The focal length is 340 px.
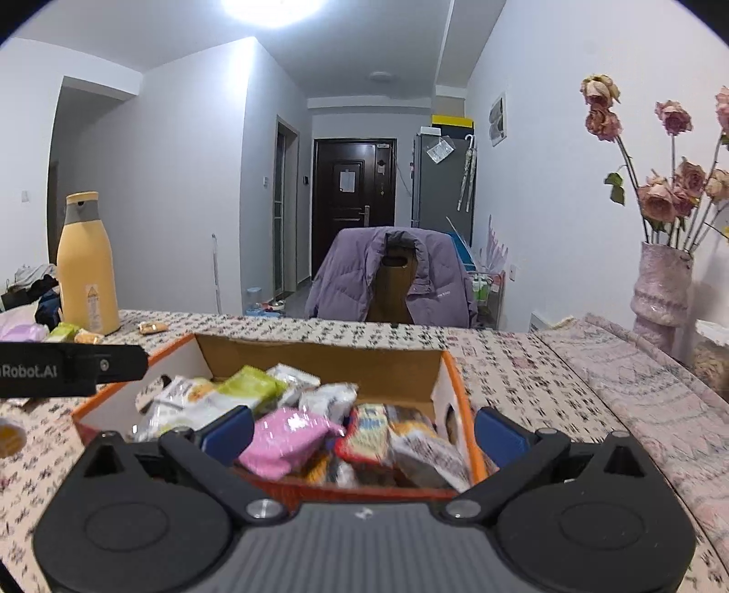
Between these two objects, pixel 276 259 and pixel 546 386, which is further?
pixel 276 259

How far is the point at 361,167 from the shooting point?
14.471ft

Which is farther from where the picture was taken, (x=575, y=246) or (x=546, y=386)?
(x=575, y=246)

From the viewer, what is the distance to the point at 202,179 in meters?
2.480

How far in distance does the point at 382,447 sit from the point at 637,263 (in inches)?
35.61

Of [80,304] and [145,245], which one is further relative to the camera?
[145,245]

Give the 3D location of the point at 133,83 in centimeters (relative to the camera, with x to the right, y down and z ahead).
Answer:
(-234.9, -249.3, 212.3)

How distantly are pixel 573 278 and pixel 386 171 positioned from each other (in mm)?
3913

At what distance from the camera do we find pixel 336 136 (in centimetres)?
422.9

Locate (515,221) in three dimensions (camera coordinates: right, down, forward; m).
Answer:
(0.868, -0.629, 1.758)

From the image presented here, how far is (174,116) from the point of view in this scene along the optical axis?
2.295 m

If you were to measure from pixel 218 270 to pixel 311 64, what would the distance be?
8.065 feet

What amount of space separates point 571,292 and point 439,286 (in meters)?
0.523

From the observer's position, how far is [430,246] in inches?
46.30

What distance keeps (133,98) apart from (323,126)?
8.848ft

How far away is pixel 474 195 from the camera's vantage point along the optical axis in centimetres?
276.2

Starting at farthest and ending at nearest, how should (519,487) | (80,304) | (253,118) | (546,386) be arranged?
1. (253,118)
2. (80,304)
3. (546,386)
4. (519,487)

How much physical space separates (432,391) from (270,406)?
7.61 inches

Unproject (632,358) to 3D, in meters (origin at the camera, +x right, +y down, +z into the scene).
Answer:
(0.495, 0.053, 0.484)

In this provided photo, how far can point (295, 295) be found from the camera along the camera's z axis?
395.4 centimetres

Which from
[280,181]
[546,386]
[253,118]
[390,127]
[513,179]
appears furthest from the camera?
[390,127]

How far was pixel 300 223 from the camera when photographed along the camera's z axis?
4.290m

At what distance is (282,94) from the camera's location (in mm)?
3011
